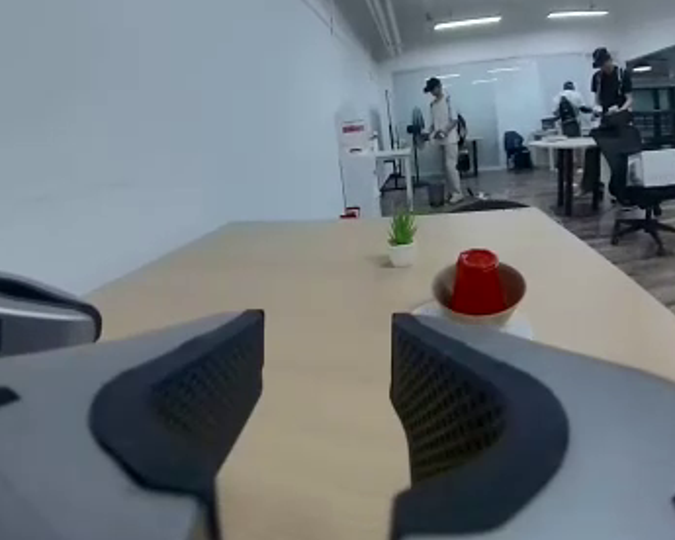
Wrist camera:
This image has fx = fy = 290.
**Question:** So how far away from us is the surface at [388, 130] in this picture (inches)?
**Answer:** about 180.5 in

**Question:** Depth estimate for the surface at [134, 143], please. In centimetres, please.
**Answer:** about 66.1 cm

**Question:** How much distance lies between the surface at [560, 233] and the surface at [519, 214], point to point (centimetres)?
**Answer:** about 17.2 cm

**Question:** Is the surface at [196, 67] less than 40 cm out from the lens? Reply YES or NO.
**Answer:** NO

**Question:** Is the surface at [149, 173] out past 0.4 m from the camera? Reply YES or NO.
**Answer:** YES

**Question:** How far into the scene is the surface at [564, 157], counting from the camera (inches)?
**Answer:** about 99.6 in

